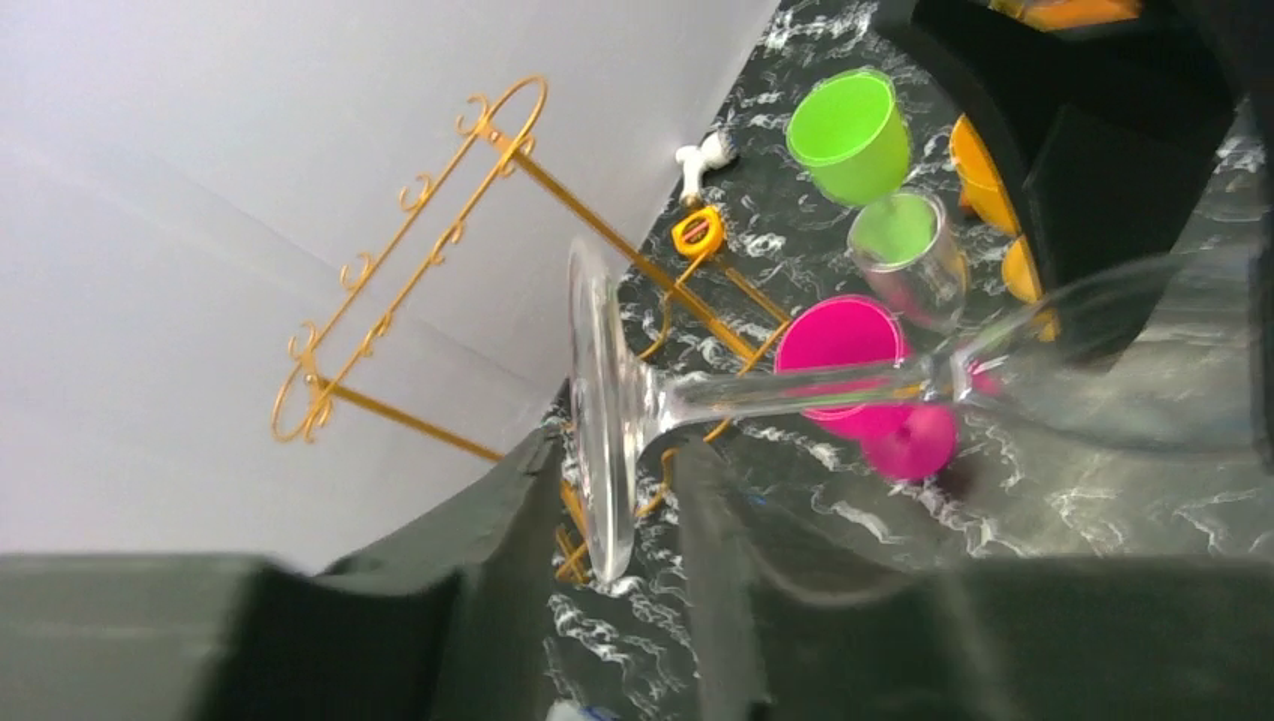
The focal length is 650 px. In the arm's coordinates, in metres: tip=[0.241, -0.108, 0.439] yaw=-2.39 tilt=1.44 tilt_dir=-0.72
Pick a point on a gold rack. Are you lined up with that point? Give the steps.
Gold rack: at (325, 386)
Spot straight below the gripper: (986, 641)
Offset right in the image ≈ -0.359 m
Offset up in the image ≈ 0.174 m
Image right, in the arm's axes = (cos(yaw), sin(yaw)) = (cos(-2.39), sin(-2.39)) = (-0.731, -0.683)
Image up, in the arm's axes = (-sin(yaw), cos(yaw)) = (0.683, -0.731)
Move = offset right × image right + offset up × image up = -0.359 × (-0.731, -0.683) + 0.174 × (0.683, -0.731) = (0.381, 0.118) m
Goal = tip + move = (0.241, -0.108) + (0.381, 0.118) = (0.622, 0.010) m
Length of the move = √(0.381² + 0.118²) = 0.399 m
Lined up (within 0.02 m)? 0.399 ≥ 0.02, so no
